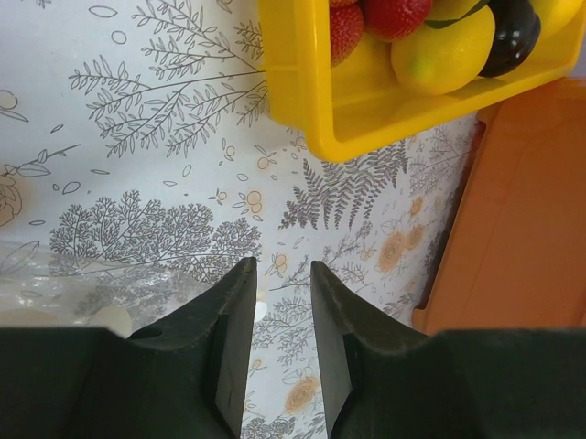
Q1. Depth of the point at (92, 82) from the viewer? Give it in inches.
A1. 6.5

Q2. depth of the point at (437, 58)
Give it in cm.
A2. 23.5

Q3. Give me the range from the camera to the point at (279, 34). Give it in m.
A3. 0.189

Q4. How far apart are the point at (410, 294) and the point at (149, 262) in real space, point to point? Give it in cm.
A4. 33.1

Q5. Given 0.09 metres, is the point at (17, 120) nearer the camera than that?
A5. No.

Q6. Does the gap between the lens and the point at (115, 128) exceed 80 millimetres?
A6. Yes.

